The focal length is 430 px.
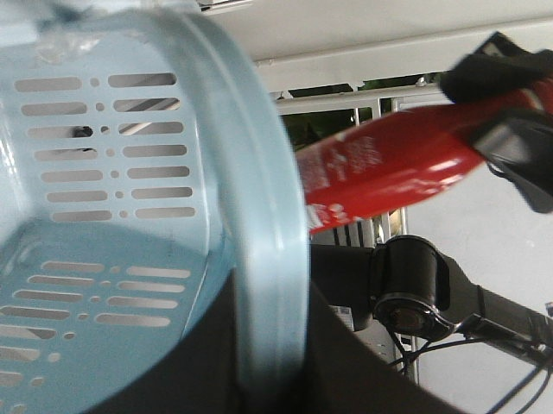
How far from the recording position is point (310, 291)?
0.313 ft

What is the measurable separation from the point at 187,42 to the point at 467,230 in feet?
3.534

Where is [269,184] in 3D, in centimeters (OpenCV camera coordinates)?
(0.0, -0.1, 8.0)

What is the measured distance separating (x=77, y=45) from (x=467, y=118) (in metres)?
0.221

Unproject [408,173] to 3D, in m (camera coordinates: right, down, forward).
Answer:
(0.067, -0.008, 0.205)

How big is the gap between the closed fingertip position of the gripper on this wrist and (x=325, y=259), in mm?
358

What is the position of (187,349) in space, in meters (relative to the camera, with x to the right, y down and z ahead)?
(-0.014, 0.029, 0.077)

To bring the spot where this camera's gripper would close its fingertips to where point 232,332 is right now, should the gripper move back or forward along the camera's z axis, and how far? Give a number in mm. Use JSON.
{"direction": "back", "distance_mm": 40}

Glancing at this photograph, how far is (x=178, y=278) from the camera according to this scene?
307 mm

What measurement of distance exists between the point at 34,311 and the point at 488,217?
996 millimetres

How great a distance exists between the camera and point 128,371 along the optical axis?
0.836ft

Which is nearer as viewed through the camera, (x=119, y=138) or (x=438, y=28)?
(x=119, y=138)

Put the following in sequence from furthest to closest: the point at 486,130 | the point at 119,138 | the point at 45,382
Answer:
the point at 119,138 → the point at 45,382 → the point at 486,130

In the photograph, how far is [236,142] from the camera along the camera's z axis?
8.1 cm

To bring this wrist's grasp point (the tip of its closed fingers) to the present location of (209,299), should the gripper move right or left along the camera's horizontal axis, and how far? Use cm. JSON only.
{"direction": "left", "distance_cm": 4.1}

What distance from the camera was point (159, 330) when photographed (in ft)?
0.886

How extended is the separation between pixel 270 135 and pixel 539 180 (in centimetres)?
19.9

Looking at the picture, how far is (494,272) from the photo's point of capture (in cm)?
104.7

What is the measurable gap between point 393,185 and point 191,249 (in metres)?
0.171

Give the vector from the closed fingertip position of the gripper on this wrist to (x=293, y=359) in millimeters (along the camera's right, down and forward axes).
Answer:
(5, 2, -40)

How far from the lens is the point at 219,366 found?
71 millimetres

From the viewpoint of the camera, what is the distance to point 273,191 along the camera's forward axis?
0.262ft

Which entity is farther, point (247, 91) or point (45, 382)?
point (45, 382)

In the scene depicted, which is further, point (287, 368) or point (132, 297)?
point (132, 297)

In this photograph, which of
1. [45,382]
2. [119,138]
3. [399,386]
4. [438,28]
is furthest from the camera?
[438,28]

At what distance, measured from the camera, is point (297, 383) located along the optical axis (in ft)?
0.264

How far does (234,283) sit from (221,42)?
50mm
